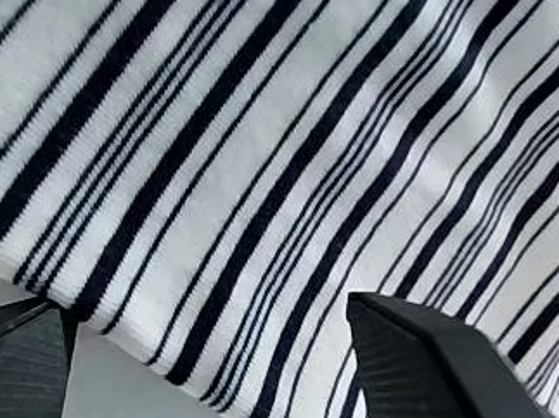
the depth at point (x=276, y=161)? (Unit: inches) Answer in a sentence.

The range from the camera to point (x=276, y=161) is 4.3 inches.

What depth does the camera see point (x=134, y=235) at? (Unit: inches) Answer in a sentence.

The depth of point (x=134, y=235) is 3.8 inches.

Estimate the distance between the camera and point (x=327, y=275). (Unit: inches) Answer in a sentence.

By my estimate, point (x=327, y=275) is 4.7 inches from the camera.

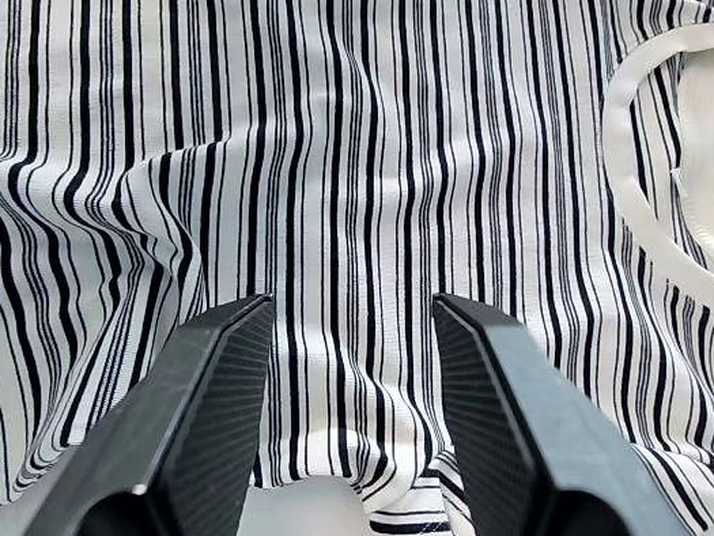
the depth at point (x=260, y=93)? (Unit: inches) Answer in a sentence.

The range from the camera to point (x=260, y=93) is 7.0 inches.

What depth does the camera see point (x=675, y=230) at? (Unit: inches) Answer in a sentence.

The depth of point (x=675, y=230) is 8.3 inches.

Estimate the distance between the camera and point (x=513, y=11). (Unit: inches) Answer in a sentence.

By my estimate, point (x=513, y=11) is 8.2 inches from the camera.

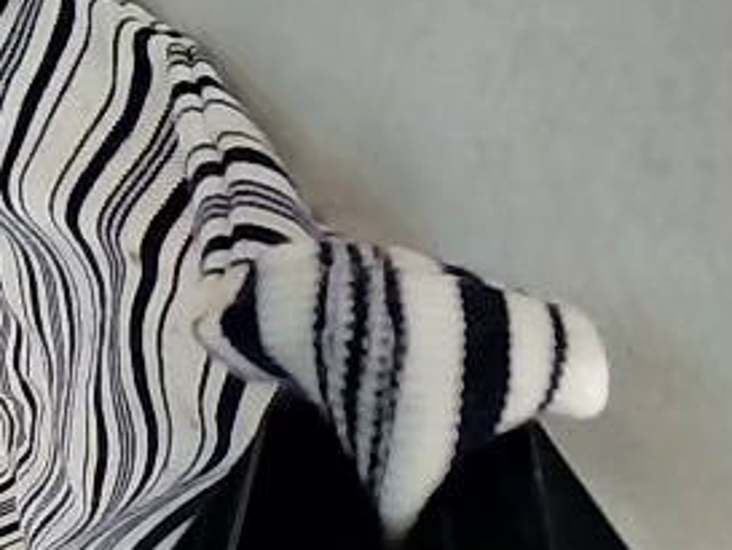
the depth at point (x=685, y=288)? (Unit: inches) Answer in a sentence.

The range from the camera to point (x=685, y=288) is 3.4 inches.

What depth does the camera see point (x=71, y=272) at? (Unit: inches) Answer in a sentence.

The depth of point (x=71, y=272) is 6.3 inches.

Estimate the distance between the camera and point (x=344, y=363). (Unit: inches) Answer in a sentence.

By my estimate, point (x=344, y=363) is 2.6 inches from the camera.

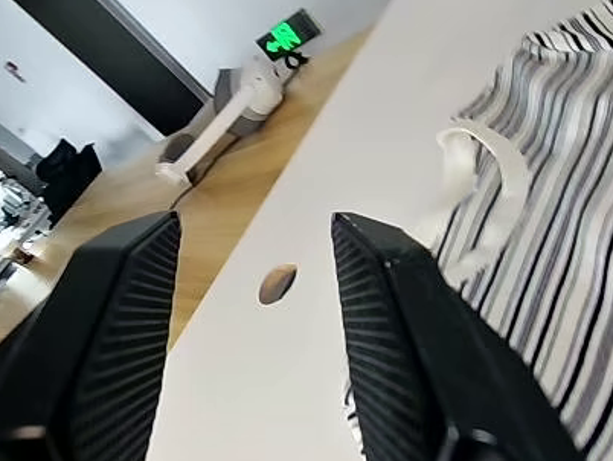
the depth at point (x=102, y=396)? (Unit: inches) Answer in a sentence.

The range from the camera to point (x=102, y=396) is 2.3 inches.

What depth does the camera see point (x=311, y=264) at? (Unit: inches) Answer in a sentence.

The depth of point (x=311, y=264) is 16.3 inches.

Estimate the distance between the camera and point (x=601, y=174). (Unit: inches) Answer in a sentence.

By my estimate, point (x=601, y=174) is 10.8 inches from the camera.

